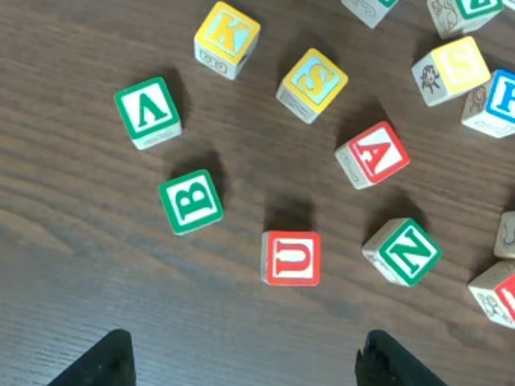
real distance the yellow block at pixel (315,80) to the cube at pixel (227,35): 5.9 cm
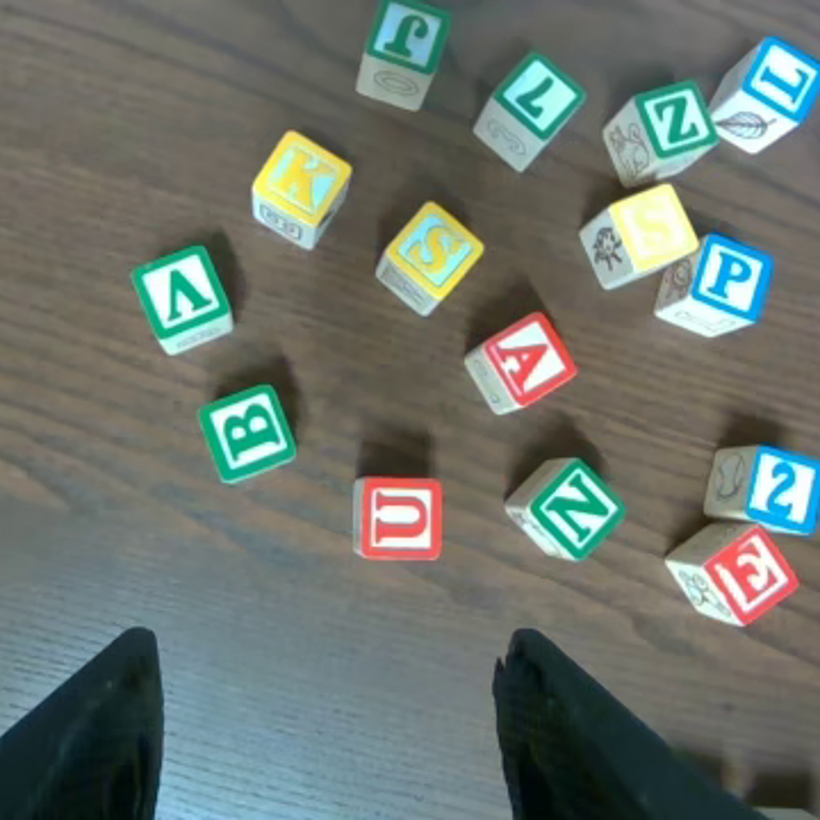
real distance the yellow block at pixel (438,249) to the cube at pixel (301,185): 5.9 cm
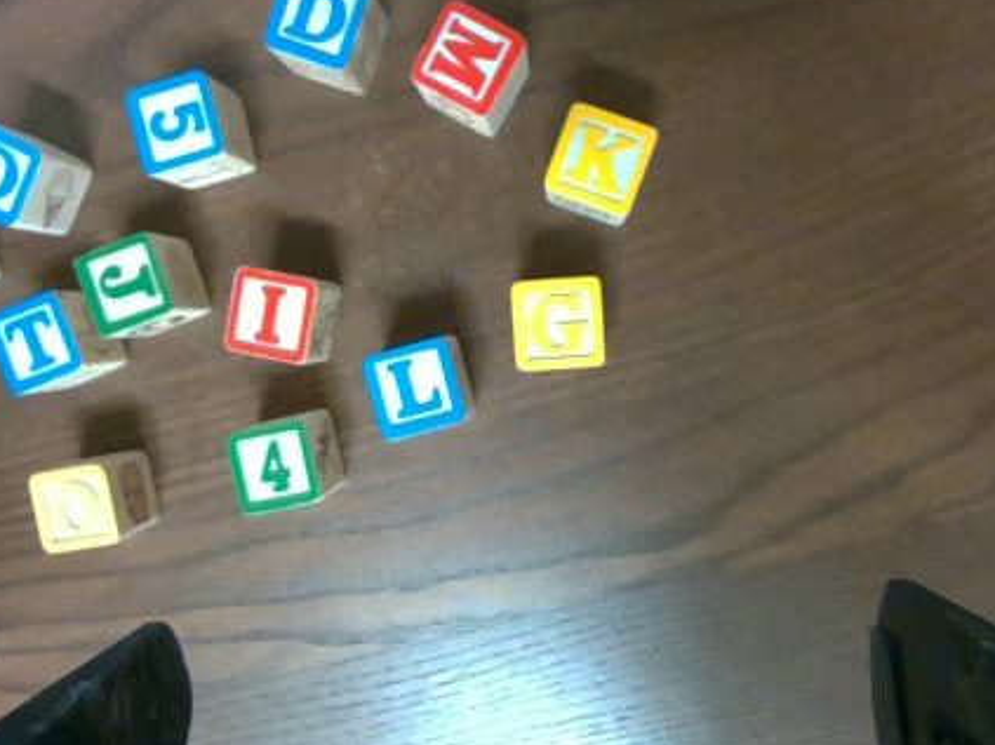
real distance the yellow block at pixel (556,304) to the cube at pixel (19,179): 19.6 cm
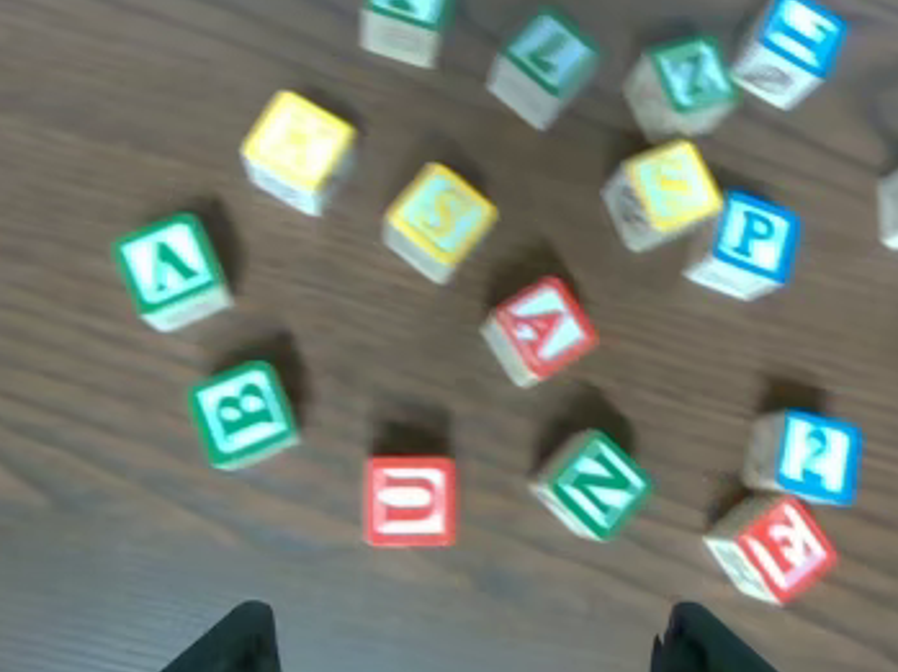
real distance the cube at pixel (441,214) to the yellow block at pixel (670,176): 9.2 cm
